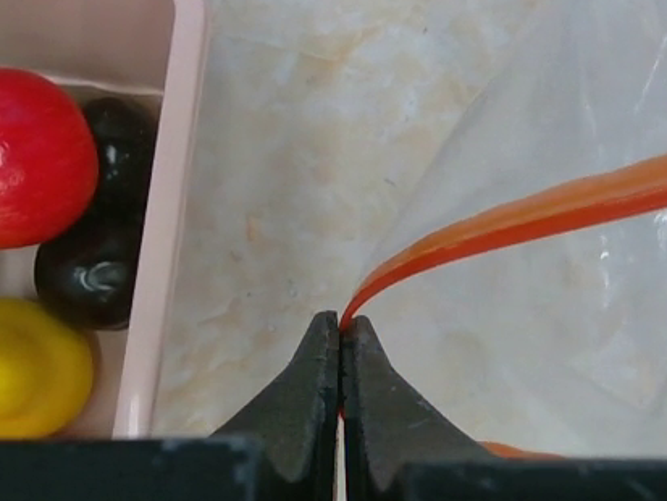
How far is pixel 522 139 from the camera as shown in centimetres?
41.0

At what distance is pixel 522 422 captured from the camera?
37.1cm

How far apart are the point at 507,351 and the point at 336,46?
222mm

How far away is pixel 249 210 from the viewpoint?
1.254ft

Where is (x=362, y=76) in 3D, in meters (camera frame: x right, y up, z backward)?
(0.019, 0.112, -0.408)

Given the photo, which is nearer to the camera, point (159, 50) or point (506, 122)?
point (159, 50)

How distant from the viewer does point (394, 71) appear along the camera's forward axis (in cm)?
41.1

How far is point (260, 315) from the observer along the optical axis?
1.213 feet

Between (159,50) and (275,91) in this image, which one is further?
(275,91)

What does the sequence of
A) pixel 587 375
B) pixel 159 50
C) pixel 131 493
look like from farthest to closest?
pixel 587 375
pixel 159 50
pixel 131 493

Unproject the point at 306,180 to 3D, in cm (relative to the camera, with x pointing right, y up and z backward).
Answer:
(-1.7, 4.3, -39.0)

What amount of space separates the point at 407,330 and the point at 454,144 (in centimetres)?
12.4

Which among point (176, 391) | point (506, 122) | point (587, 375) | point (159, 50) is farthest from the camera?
point (506, 122)

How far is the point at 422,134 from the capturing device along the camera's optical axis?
40.4 cm

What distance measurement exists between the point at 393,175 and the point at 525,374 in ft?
0.48

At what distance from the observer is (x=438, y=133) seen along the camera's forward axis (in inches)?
15.95

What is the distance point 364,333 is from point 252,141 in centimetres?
27.9

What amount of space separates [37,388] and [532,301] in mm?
278

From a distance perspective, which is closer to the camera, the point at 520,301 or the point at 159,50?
the point at 159,50

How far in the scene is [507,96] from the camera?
416 millimetres

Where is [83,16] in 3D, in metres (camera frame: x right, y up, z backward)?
(-0.113, 0.106, -0.286)

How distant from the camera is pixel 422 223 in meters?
0.39

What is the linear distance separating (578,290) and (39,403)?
1.016ft
